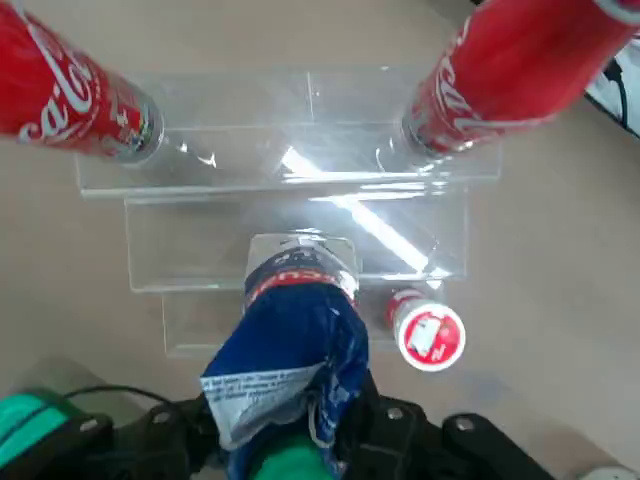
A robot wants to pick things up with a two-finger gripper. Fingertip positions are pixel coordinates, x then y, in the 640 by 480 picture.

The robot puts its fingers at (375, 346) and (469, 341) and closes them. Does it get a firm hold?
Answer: Yes

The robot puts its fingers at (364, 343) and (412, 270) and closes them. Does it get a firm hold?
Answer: No

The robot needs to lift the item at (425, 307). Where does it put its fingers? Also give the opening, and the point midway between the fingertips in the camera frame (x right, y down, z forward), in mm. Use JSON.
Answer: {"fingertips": [[388, 353], [456, 299]], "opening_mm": 76, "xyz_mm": [87, 72, 340]}

